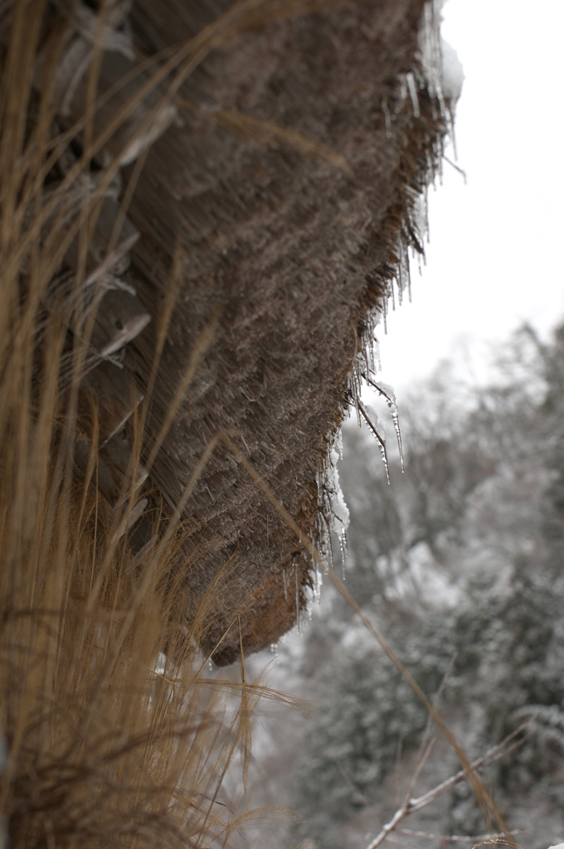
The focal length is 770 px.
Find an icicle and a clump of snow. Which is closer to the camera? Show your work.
Icicle: pixel (377, 434), depth ≈ 160.2 cm
Clump of snow: pixel (337, 498), depth ≈ 184.3 cm
Comparison: 160.2 < 184.3
Closer to the camera: icicle
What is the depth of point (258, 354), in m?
1.322
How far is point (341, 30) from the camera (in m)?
1.044
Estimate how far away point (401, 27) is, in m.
1.074
